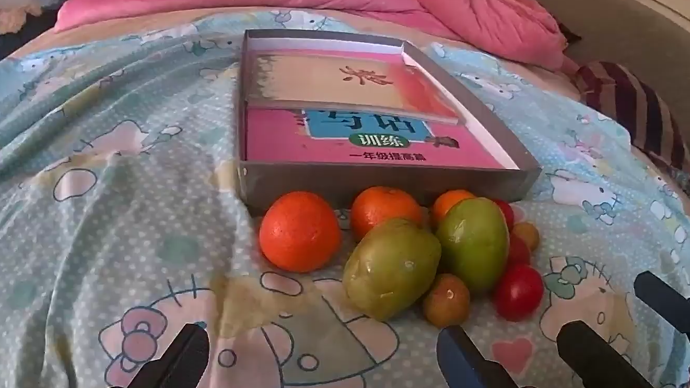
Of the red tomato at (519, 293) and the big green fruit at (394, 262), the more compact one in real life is the red tomato.
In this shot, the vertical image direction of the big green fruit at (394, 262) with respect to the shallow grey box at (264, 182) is down.
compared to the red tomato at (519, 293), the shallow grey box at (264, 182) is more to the left in this shot.
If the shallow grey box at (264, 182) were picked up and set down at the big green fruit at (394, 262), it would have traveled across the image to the right.
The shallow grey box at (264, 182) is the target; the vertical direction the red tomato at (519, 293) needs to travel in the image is up.
